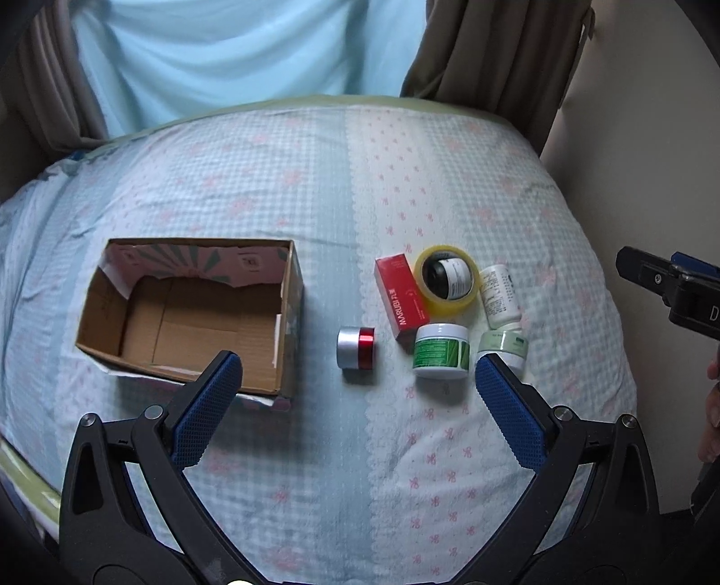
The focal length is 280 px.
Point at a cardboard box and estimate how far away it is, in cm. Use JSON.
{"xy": [398, 289], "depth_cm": 34.2}
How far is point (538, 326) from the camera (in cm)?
35.3
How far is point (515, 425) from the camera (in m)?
0.078
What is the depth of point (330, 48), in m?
0.662
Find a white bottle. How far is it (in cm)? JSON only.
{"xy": [503, 313], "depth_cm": 32.7}
